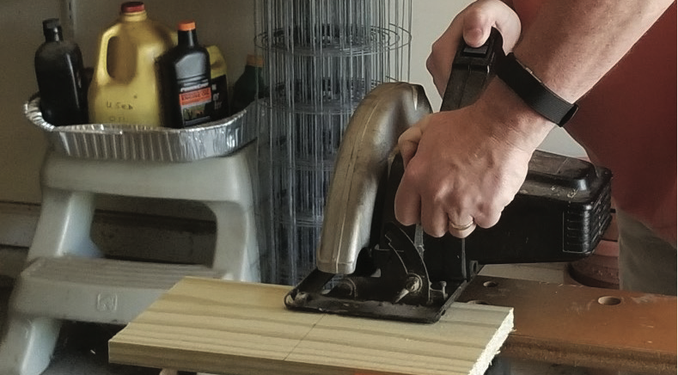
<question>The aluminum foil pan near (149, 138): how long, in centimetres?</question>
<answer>I'd guess 38.3 centimetres.</answer>
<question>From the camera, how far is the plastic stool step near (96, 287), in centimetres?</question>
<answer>The plastic stool step near (96, 287) sits about 241.6 centimetres away.</answer>
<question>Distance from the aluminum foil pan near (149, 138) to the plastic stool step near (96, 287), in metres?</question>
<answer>They're about 0.275 metres apart.</answer>
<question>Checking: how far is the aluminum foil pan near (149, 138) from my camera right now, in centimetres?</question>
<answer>236.9 centimetres or so.</answer>
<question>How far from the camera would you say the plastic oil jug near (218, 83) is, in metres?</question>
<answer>Approximately 2.462 metres.</answer>
